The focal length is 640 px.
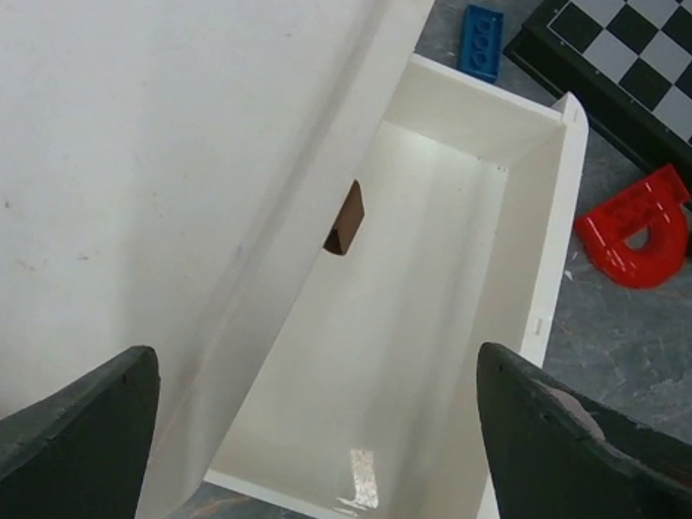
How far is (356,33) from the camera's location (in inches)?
9.32

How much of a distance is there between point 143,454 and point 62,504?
1.66 inches

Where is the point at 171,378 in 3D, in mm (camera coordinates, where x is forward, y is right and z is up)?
(192, -53, -36)

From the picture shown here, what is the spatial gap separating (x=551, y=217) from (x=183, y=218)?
21.0cm

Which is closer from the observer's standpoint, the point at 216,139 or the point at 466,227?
the point at 216,139

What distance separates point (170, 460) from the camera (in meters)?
0.17

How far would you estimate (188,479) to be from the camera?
0.17 meters

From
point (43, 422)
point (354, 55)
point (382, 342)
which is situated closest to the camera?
point (43, 422)

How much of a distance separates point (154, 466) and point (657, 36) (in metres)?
0.53

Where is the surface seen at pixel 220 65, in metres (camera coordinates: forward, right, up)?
(0.223, -0.044, 0.067)

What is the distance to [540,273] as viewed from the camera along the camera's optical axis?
1.088 ft

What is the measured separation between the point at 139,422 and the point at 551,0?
1.653 feet

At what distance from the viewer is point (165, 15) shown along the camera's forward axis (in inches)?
8.81

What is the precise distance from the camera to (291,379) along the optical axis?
35.3cm

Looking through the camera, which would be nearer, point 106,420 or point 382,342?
point 106,420

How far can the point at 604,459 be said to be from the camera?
8.3 cm

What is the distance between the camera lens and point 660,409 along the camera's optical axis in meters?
0.48
